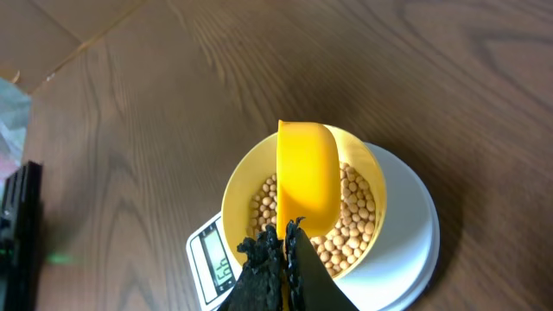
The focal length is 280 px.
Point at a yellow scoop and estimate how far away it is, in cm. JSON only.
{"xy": [308, 164], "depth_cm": 13.0}
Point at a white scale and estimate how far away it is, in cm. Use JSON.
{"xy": [384, 284], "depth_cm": 18.6}
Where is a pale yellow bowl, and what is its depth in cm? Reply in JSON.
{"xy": [256, 168], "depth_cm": 23.1}
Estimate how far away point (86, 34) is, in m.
0.734
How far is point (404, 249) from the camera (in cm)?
19.0
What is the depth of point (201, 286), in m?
0.265
